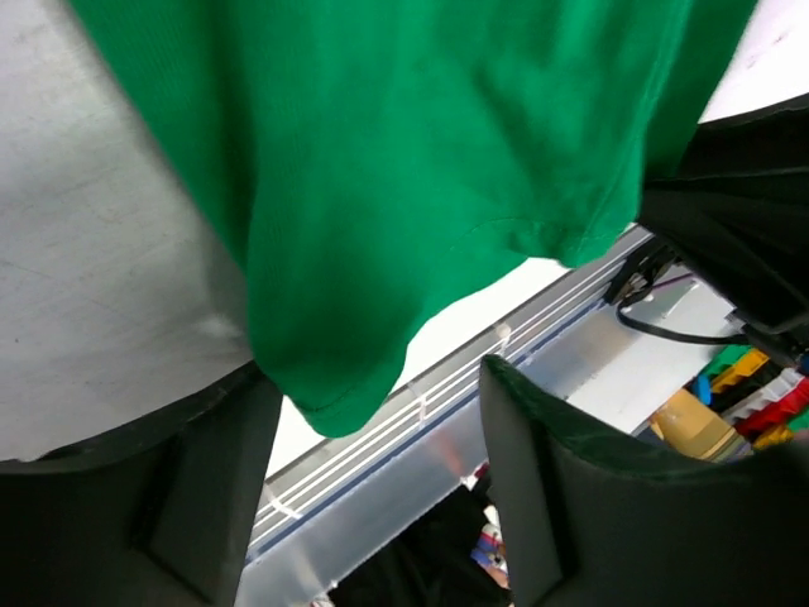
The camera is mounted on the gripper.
Q: What about the green cloth at (381,154), within 15 cm of the jaw tips? (Y/N)
A: Y
